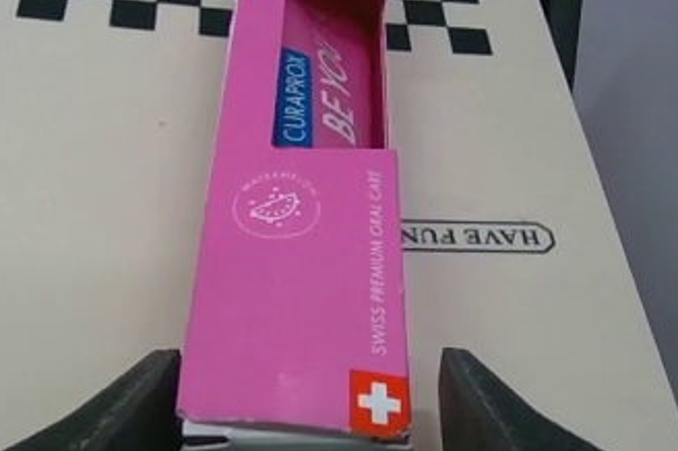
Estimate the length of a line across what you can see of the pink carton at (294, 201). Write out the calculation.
Real size ~ 3.4 cm
Endpoints: (207, 197), (397, 206)
Size in pixels = sqrt((397 - 207)**2 + (206 - 197)**2) = 190 px
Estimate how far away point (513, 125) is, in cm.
22.0
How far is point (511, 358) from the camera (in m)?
0.17
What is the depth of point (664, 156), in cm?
33.3
